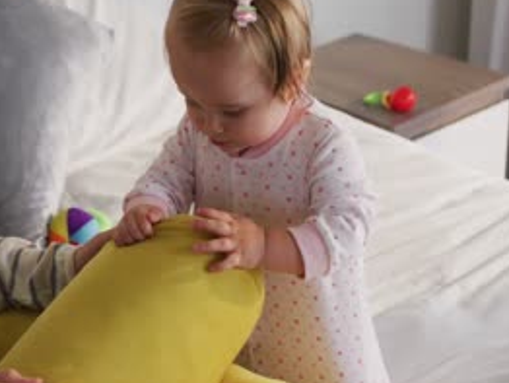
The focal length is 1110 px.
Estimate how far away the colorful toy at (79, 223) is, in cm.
159.3
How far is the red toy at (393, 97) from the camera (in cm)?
215.6
